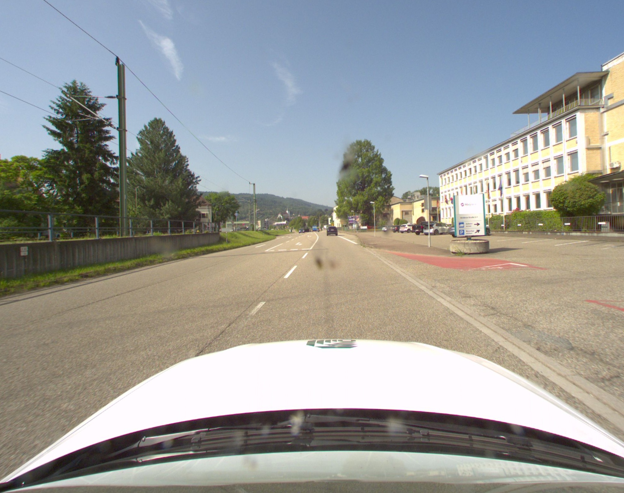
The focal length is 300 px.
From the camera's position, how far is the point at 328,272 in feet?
33.9

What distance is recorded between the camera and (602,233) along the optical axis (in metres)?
19.8

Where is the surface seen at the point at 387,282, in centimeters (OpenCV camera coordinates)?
(208, 96, 828)

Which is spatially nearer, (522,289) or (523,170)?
(522,289)

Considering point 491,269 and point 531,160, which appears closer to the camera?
point 491,269

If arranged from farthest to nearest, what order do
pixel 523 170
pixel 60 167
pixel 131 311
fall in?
pixel 523 170 > pixel 60 167 > pixel 131 311

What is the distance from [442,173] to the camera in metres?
59.2

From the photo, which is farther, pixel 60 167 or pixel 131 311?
pixel 60 167

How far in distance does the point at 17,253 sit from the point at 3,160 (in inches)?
1341

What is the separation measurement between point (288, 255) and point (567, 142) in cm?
3070

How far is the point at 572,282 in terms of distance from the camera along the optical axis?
6882 millimetres

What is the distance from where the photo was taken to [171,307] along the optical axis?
6.29 metres

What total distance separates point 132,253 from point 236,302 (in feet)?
39.1

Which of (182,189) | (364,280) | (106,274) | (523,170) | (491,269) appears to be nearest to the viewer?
(364,280)

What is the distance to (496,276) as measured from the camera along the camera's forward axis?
321 inches

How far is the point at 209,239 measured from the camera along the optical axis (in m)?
28.8

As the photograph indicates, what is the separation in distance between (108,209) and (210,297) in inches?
1440

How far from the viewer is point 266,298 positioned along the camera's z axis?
6685 millimetres

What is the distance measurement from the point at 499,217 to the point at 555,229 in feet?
38.1

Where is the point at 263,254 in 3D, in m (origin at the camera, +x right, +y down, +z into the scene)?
(-2.90, 0.43, 18.57)

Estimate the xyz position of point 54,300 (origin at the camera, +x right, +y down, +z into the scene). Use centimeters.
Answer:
(-574, 118, 716)

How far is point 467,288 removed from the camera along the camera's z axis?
274 inches

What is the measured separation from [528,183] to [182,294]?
40259mm
